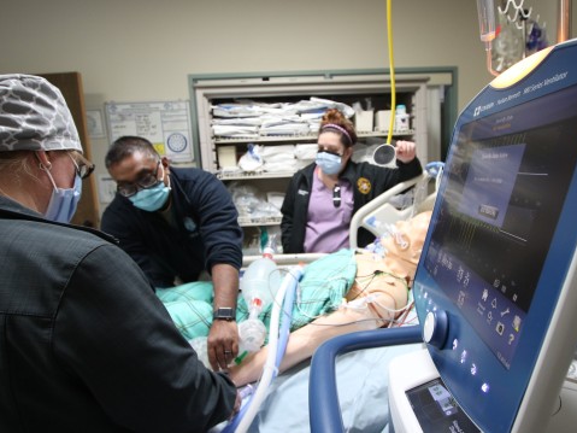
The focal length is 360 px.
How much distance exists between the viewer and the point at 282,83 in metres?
2.21

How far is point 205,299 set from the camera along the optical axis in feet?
4.41

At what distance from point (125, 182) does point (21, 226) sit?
0.86 meters

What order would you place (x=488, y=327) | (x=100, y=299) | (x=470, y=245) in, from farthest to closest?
(x=100, y=299) > (x=470, y=245) > (x=488, y=327)

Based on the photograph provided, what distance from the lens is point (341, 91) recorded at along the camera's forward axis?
2268 millimetres

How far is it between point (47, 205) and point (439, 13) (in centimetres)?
272

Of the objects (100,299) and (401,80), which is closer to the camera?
(100,299)

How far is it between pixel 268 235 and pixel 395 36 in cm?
170

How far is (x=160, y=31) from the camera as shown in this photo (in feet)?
8.52

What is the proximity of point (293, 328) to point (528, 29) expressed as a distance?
1.03 metres

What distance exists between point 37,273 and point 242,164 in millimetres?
1900

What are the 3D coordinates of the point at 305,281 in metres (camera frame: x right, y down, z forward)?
(0.06, 0.23, 1.27)

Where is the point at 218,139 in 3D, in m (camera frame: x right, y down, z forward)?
(-0.45, -0.50, 2.36)

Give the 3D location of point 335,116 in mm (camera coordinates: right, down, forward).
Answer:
(280, -585, 2064)

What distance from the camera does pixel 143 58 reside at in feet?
8.65

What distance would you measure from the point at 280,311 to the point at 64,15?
108 inches

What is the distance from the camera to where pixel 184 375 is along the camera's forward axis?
68 cm

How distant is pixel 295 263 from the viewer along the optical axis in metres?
1.68

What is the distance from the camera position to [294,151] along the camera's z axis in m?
2.40

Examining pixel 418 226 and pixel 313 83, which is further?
pixel 313 83

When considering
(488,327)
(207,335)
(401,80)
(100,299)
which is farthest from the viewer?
(401,80)

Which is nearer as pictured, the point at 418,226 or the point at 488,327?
the point at 488,327

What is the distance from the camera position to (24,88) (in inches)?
28.2
